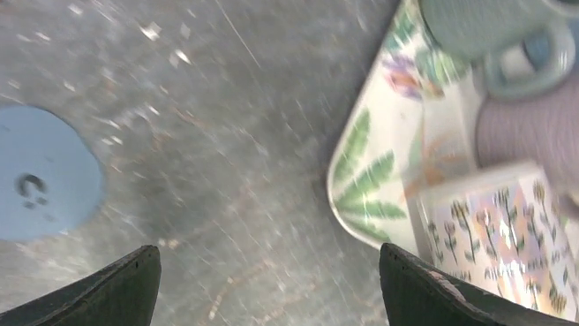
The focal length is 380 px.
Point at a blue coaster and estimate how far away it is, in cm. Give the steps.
Pixel: (23, 172)
Opposite edges: (6, 107), (39, 238)
Apparent span = √((39 - 6)² + (238 - 107)²) = 135 px
Actual span ≈ 8.2 cm
Distance from the camera = focal length × actual span / apparent span = 380 × 8.2 / 135 = 23.1 cm
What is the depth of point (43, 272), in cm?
24.3
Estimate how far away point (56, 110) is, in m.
0.24
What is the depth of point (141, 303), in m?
0.13
